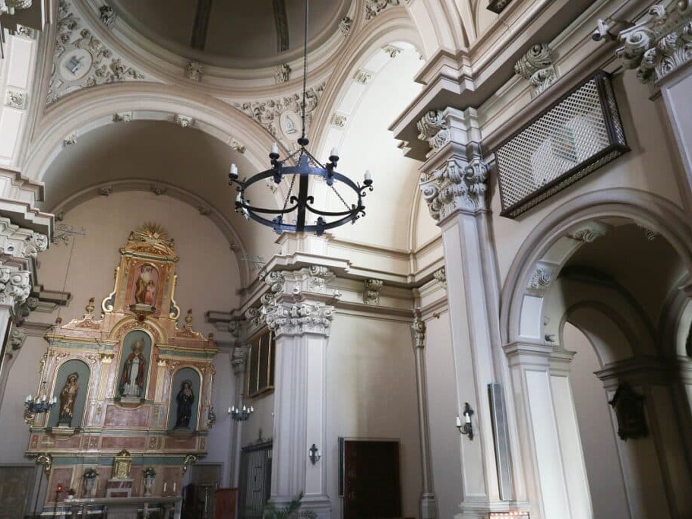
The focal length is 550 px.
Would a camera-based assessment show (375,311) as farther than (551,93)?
Yes

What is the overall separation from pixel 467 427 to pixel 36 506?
965 cm

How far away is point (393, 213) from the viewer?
12.0 meters

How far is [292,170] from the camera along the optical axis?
253 inches

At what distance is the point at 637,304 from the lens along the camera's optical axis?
743cm

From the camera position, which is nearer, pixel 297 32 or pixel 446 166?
pixel 446 166

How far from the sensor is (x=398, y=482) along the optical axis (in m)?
10.3

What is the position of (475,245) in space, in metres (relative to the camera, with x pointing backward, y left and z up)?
(-6.33, -1.49, 0.17)

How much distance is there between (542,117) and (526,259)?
1.50 m

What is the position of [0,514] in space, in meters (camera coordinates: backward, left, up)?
(-10.84, 6.62, -4.90)

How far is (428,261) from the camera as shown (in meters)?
11.5

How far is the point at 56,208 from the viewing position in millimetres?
13097

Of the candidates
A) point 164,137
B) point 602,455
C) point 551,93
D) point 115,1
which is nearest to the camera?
point 551,93

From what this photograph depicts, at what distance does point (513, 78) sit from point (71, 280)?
11.0m

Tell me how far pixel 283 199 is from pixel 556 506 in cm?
807

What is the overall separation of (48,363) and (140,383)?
194cm

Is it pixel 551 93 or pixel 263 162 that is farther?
pixel 263 162

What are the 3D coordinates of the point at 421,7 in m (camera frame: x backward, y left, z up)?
(-7.31, -1.01, 3.34)

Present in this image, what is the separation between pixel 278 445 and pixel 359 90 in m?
6.55

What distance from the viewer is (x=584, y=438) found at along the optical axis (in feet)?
27.0

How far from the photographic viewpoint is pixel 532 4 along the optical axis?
586cm

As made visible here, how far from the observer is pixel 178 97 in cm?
1158

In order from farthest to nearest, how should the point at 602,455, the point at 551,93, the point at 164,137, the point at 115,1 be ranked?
the point at 164,137, the point at 115,1, the point at 602,455, the point at 551,93
